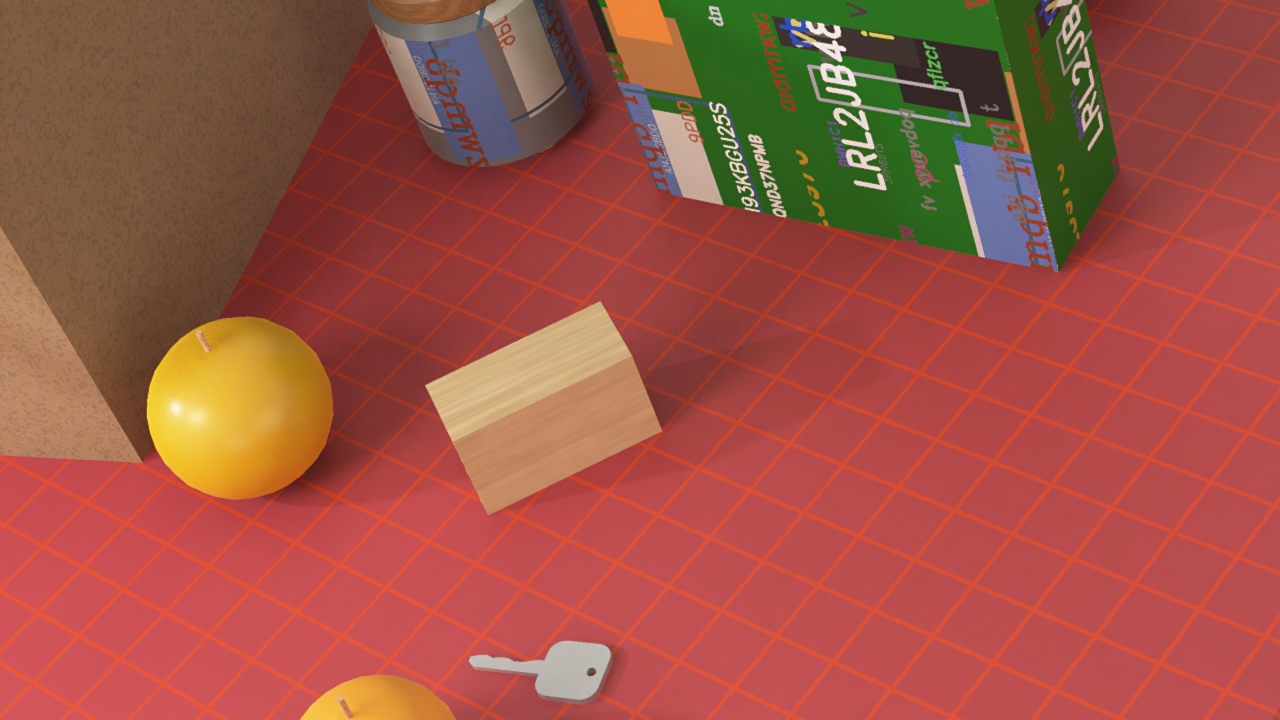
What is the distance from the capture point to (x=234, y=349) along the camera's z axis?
1.098 metres

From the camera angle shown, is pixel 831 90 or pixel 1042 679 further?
pixel 831 90

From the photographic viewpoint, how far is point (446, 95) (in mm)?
1206

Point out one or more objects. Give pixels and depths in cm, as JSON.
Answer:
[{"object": "block", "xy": [545, 407], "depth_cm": 106.8}]

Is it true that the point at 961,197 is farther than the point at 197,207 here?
No

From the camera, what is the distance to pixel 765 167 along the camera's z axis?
1145mm

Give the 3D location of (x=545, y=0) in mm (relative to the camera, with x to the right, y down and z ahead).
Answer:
(-41, -156, 1199)

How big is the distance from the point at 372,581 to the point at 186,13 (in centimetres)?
27.4

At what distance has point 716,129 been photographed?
1.143 m

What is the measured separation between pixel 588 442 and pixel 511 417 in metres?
0.038

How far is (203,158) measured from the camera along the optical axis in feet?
3.957

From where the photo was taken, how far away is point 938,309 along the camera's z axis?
110.3 cm

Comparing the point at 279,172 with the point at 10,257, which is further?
the point at 279,172

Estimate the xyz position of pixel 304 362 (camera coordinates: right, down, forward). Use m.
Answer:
(-0.135, 0.001, 1.108)

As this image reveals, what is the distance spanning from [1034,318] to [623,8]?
207 millimetres

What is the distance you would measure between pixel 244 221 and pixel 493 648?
28.7 centimetres

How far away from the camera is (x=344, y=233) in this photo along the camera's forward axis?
123.8cm

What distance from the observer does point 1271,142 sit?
1.116m
